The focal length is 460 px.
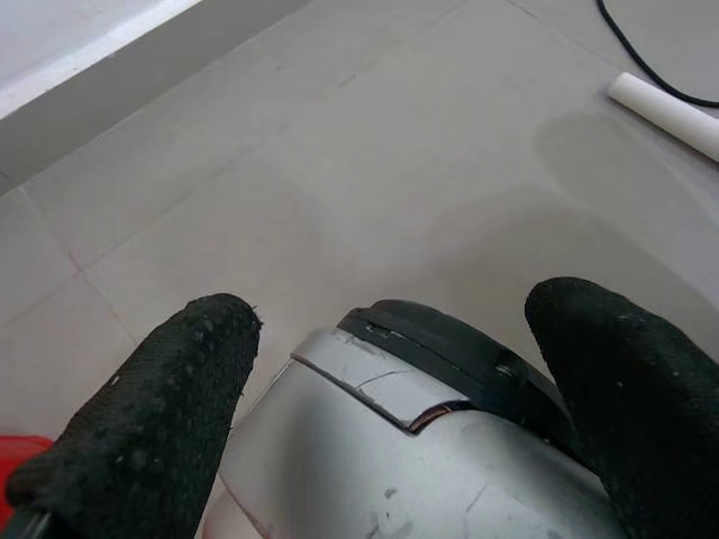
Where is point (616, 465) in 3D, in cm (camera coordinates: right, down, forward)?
(4.0, 3.1, 7.2)

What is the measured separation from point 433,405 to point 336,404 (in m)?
0.022

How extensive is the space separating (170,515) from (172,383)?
0.018 meters

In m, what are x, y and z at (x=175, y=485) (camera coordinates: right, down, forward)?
(-0.026, 0.030, 0.064)

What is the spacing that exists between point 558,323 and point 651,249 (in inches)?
16.88

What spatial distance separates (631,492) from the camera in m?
0.068

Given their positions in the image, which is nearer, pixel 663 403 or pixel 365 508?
pixel 663 403

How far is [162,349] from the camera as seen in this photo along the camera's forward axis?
7.1 centimetres

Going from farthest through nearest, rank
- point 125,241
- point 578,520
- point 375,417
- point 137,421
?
1. point 125,241
2. point 375,417
3. point 578,520
4. point 137,421

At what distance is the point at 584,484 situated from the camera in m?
0.088

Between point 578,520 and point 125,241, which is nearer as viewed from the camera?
point 578,520

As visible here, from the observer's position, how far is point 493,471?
8.8 cm

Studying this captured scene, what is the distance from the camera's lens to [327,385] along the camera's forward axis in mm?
108

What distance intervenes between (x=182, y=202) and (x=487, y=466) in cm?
45.1

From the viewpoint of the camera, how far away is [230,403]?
0.291ft

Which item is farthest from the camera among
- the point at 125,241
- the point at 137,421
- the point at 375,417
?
the point at 125,241

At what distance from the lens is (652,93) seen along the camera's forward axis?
1.557 feet

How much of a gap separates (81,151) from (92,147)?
1.2 cm

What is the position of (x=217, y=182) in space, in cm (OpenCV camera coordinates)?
(-15.3, -9.0, 47.8)

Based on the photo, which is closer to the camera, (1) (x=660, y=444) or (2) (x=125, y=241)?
(1) (x=660, y=444)

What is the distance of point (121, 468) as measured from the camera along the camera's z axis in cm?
5.5

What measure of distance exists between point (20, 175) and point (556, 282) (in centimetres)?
56.6

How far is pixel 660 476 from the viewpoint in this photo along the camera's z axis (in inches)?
2.47
